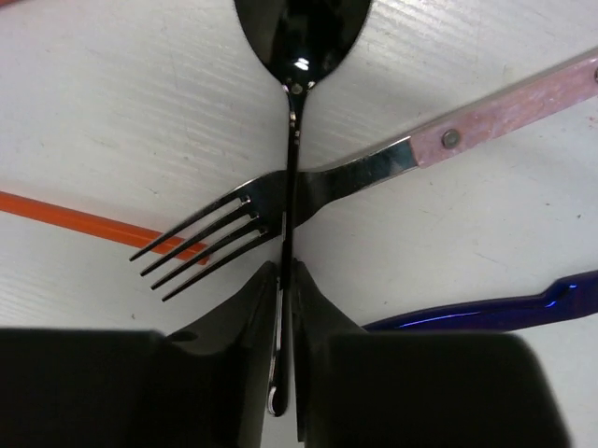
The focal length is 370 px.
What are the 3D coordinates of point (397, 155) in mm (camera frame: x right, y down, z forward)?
(33, -25, 122)

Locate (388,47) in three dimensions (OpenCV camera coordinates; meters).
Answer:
(0.028, -0.057, 0.113)

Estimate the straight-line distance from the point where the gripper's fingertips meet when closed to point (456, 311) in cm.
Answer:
7.6

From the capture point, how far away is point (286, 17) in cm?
10.7

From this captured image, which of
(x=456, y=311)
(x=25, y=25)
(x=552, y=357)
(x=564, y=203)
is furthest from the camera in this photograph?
(x=456, y=311)

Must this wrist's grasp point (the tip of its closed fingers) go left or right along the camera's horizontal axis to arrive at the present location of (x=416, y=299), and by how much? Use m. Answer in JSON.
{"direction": "right", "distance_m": 0.056}

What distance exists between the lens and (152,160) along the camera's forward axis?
0.130 metres

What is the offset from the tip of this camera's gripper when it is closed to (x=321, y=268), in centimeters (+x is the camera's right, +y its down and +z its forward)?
(1.6, -0.1, 0.0)

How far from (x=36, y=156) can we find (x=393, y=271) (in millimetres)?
141

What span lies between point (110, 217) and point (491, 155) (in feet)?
0.468

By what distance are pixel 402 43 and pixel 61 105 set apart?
0.374 ft

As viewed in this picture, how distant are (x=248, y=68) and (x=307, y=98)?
0.070ft

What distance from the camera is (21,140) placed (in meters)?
0.128

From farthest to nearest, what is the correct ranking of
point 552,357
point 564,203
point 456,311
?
1. point 456,311
2. point 564,203
3. point 552,357

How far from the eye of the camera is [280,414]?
0.182 m

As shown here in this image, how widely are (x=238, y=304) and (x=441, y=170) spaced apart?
8.5cm

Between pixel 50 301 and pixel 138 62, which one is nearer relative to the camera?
pixel 138 62

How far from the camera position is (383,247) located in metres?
0.145

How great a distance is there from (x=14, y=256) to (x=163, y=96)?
0.096 metres

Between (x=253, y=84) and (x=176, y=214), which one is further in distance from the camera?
(x=176, y=214)

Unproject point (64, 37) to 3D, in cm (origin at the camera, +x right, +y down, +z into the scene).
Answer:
(-7.3, -6.0, 11.3)

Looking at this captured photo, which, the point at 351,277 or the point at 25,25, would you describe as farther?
the point at 351,277

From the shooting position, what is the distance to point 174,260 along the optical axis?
149 millimetres

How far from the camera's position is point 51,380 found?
0.102 feet

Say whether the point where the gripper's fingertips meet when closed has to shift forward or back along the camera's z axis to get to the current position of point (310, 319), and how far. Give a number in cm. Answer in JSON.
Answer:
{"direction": "back", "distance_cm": 6.2}

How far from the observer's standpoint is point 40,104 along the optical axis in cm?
12.2

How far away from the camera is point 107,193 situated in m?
0.136
